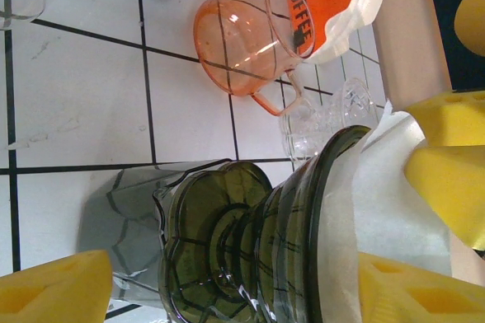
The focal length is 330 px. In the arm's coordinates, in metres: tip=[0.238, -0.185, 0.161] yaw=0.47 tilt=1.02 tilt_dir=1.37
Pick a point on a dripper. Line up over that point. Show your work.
Dripper: at (287, 254)
Going straight down, the gripper lands at: (44, 250)
Gap right in the picture ≈ 0.017 m
Gap up in the picture ≈ 0.003 m
Picture right, in the arm's axes = (cos(yaw), sin(yaw)) = (cos(0.47), sin(0.47)) = (0.892, 0.453)
Picture up, in the arm's axes = (-sin(yaw), cos(yaw)) = (-0.453, 0.892)
Move = gap right * picture right + gap up * picture up = 0.017 * (0.892, 0.453) + 0.003 * (-0.453, 0.892) = (0.014, 0.010) m
Target = tip + move = (0.238, -0.185) + (0.014, 0.010) = (0.252, -0.175) m
Distance to move = sqrt(0.014^2 + 0.010^2) = 0.017 m
Already lined up (within 0.02 m)? 0.017 < 0.02, so yes
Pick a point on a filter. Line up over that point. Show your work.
Filter: at (394, 195)
Going straight down, the gripper lands at: (44, 250)
Gap right in the picture ≈ 0.068 m
Gap up in the picture ≈ 0.023 m
Picture right, in the arm's axes = (cos(yaw), sin(yaw)) = (cos(0.47), sin(0.47)) = (0.892, 0.453)
Picture up, in the arm's axes = (-sin(yaw), cos(yaw)) = (-0.453, 0.892)
Move = gap right * picture right + gap up * picture up = 0.068 * (0.892, 0.453) + 0.023 * (-0.453, 0.892) = (0.050, 0.051) m
Target = tip + move = (0.238, -0.185) + (0.050, 0.051) = (0.288, -0.134) m
Distance to move = sqrt(0.050^2 + 0.051^2) = 0.071 m
Already lined up (within 0.02 m)? 0.071 >= 0.02, so no
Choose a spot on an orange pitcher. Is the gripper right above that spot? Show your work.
Orange pitcher: at (242, 39)
Going straight down, the gripper lands at: (44, 250)
Gap right in the picture ≈ 0.176 m
Gap up in the picture ≈ 0.222 m
Picture right, in the arm's axes = (cos(yaw), sin(yaw)) = (cos(0.47), sin(0.47)) = (0.892, 0.453)
Picture up, in the arm's axes = (-sin(yaw), cos(yaw)) = (-0.453, 0.892)
Move = gap right * picture right + gap up * picture up = 0.176 * (0.892, 0.453) + 0.222 * (-0.453, 0.892) = (0.056, 0.278) m
Target = tip + move = (0.238, -0.185) + (0.056, 0.278) = (0.294, 0.093) m
Distance to move = sqrt(0.056^2 + 0.278^2) = 0.284 m
Lined up (within 0.02 m)? 0.284 >= 0.02, so no
